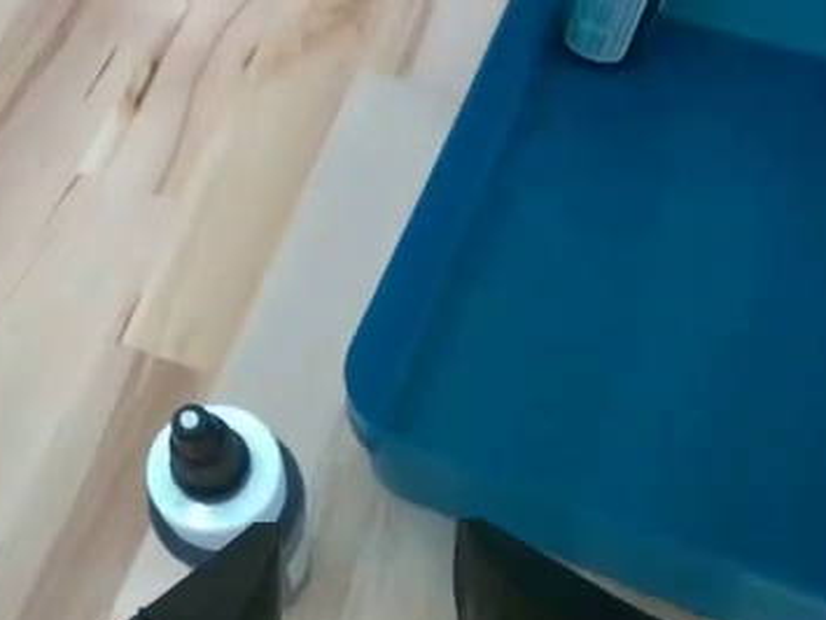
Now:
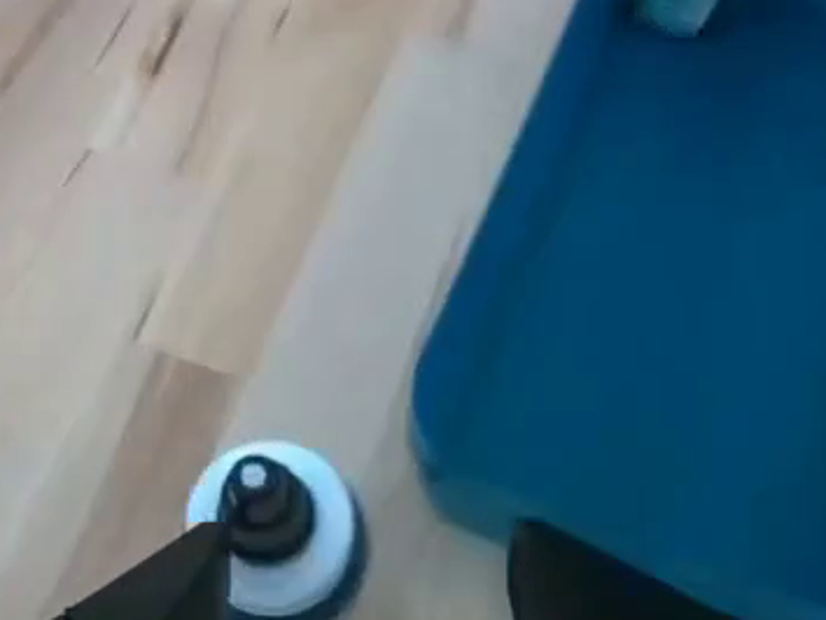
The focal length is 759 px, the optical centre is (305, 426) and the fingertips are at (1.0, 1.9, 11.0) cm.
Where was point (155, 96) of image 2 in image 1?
[136, 127]
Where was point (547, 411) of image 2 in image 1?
[478, 392]
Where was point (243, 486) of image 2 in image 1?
[181, 428]
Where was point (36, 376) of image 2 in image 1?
[31, 374]
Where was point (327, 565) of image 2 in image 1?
[260, 501]
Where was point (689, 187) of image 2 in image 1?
[607, 195]
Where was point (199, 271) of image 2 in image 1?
[175, 280]
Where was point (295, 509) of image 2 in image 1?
[227, 453]
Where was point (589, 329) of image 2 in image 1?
[515, 320]
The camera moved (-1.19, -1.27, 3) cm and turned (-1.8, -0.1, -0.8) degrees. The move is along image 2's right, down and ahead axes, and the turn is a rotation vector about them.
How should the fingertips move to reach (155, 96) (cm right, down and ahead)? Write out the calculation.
Match in image 1: (136, 127)
Lens distortion: small, but there's too little parallax to triangulate reliably
Depth ≈ 27.1 cm
Right of the camera = (x − centre x) × depth ÷ focal length = (155 − 305) × 27.1 ÷ 759 = -5.4 cm
Down from the camera = (y − centre y) × depth ÷ focal length = (96 − 426) × 27.1 ÷ 759 = -11.8 cm
From the fingertips = (right, down, depth) − fingertips = (-5.4, -11.8, 27.1) − (1.0, 1.9, 11.0) = (-6.4, -13.7, 16.1) cm
Would closing now pinch that exact spot? no
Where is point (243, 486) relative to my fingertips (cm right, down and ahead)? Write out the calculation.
Match in image 1: (181, 428)
Lens distortion: small
With the camera's turn undone = (181, 428) rotated by (1.8, 0.1, 0.8) degrees = (182, 402)
Disparity in y = 402 − 486 = -84 px
Pixels from centre = 402 − 426 = -24 px
Depth = (focal length × move down − pixels from centre × move ahead) ÷ disparity = (759 × (-1.27) − (-24) × 3) ÷ (-84) = (-963.93 − (-72)) ÷ (-84) = -891.93 ÷ (-84) = 10.6 cm
Right of the camera = (x − centre x) × depth ÷ focal length = (243 − 305) × 10.6 ÷ 759 = -0.9 cm
Down from the camera = (y − centre y) × depth ÷ focal length = (486 − 426) × 10.6 ÷ 759 = 0.8 cm
From the fingertips = (right, down, depth) − fingertips = (-0.9, 0.8, 10.6) − (1.0, 1.9, 11.0) = (-1.9, -1.1, -0.4) cm
Would closing now pinch that exact spot? maybe
